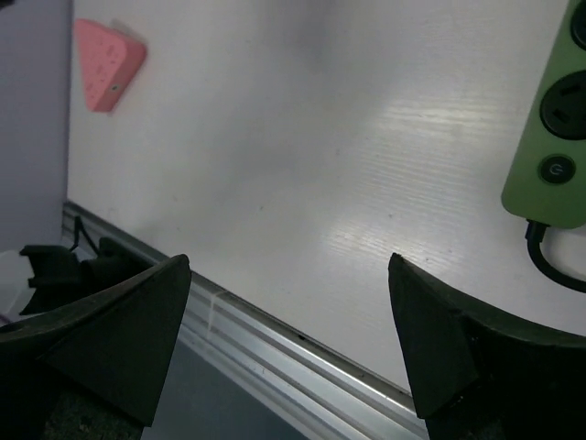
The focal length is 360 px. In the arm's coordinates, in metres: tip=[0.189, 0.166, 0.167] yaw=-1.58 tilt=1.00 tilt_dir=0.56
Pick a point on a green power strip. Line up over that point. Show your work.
Green power strip: pixel (544, 192)
Where the gripper would land: (433, 229)
Gap right in the image ≈ 0.073 m
Gap up in the image ≈ 0.030 m
Image right, in the arm's axes = (cos(yaw), sin(yaw)) = (cos(-1.58), sin(-1.58)) = (-0.009, -1.000)
Image up, in the arm's axes = (-sin(yaw), cos(yaw)) = (1.000, -0.009)
Move = gap right × image right + gap up × image up = 0.073 × (-0.009, -1.000) + 0.030 × (1.000, -0.009) = (0.029, -0.073) m
Goal = tip + move = (0.189, 0.166) + (0.029, -0.073) = (0.218, 0.093) m
Length of the move = √(0.029² + (-0.073)²) = 0.079 m
Lined up before the move (within 0.02 m)? 0.079 ≥ 0.02, so no
